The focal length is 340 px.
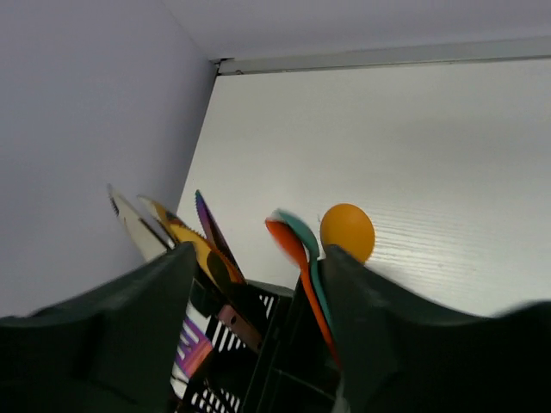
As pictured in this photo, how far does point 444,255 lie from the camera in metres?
0.31

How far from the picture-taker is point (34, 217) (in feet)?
1.09

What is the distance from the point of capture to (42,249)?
0.34 meters

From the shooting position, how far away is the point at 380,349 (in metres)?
0.07

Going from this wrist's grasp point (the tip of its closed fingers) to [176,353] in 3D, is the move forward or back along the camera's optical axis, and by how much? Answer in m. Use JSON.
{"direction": "back", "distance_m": 0.034}

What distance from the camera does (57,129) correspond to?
0.34 m

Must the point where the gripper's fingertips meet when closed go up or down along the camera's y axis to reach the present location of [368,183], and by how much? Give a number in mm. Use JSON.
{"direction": "up", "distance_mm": 46}

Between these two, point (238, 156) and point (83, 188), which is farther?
point (238, 156)

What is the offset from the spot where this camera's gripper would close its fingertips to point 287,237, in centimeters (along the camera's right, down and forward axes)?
(1.6, 0.0, 7.9)

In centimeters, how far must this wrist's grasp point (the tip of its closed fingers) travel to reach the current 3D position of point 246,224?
24.9

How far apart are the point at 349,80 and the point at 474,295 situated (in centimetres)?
26.7

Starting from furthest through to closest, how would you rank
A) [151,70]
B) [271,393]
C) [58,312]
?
[151,70] > [271,393] > [58,312]

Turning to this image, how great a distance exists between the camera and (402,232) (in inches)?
12.82

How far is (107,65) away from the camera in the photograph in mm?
375

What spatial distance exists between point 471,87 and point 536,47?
69 mm

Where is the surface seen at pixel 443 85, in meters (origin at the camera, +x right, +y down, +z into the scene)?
(0.181, -0.133, 0.351)

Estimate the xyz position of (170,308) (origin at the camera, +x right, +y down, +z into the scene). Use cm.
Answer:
(-3.3, 3.1, 10.8)

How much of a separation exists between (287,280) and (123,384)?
0.949ft

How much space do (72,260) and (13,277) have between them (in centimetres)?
5.8

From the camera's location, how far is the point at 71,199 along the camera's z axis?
0.36 metres

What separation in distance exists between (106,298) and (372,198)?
30.3 cm

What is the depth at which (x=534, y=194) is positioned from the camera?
29.1cm

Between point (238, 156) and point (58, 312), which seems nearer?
point (58, 312)

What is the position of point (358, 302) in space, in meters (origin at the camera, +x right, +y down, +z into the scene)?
(0.022, 0.023, 0.085)

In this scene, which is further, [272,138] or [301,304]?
[272,138]

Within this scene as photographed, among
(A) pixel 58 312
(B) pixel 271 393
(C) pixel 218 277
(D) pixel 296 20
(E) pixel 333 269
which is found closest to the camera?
(A) pixel 58 312

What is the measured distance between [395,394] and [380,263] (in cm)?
27.4
